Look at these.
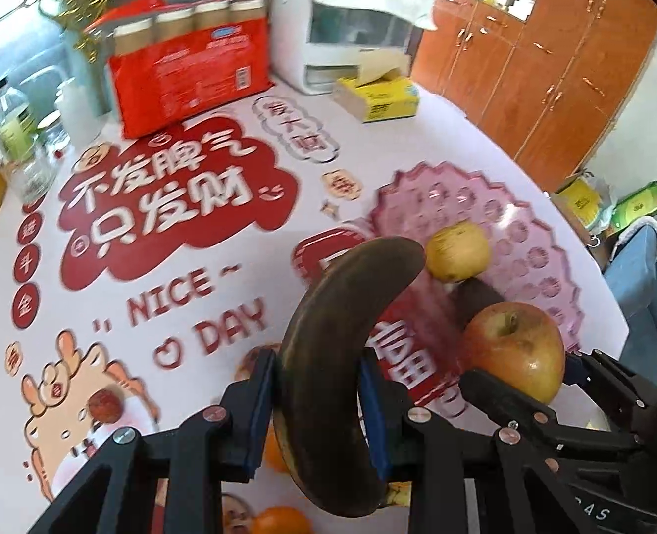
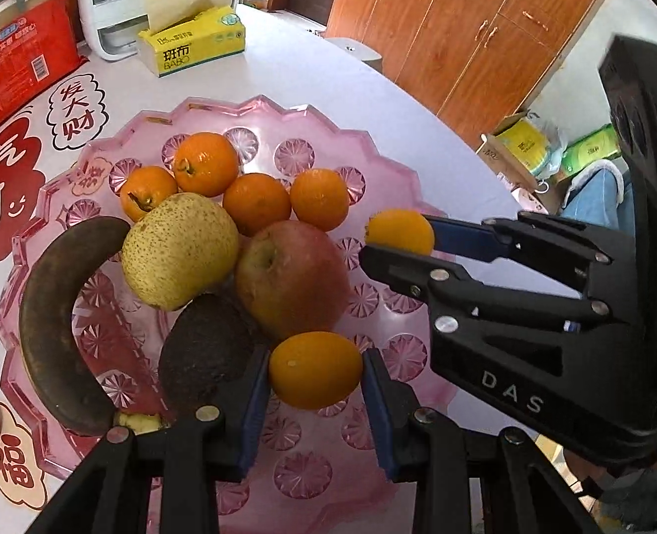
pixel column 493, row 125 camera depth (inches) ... 52.4
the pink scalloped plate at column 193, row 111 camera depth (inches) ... 7.3
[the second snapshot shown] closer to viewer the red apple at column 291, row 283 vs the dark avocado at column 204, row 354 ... dark avocado
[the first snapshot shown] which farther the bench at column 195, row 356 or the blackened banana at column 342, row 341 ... bench
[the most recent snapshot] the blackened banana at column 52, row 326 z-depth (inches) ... 3.9
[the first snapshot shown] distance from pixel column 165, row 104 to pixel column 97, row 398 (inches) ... 16.4
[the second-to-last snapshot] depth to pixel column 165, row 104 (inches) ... 14.7
